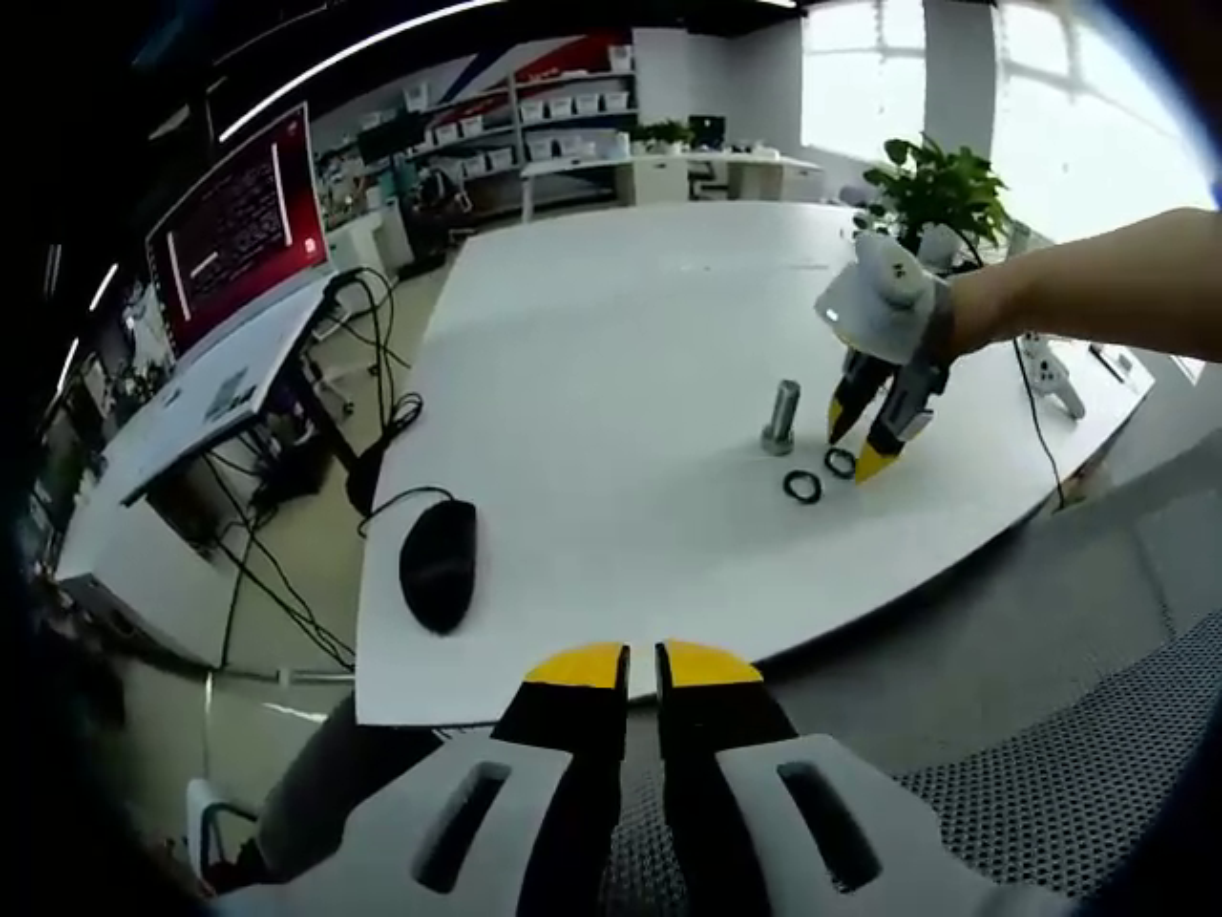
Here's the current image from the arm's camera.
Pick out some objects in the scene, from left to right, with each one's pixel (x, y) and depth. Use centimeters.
black computer mouse: [438, 553], 27.0 cm
white storage bin: [499, 159], 361.6 cm
white storage bin: [541, 149], 361.9 cm
white storage bin: [569, 144], 361.2 cm
metal bolt: [776, 438], 34.4 cm

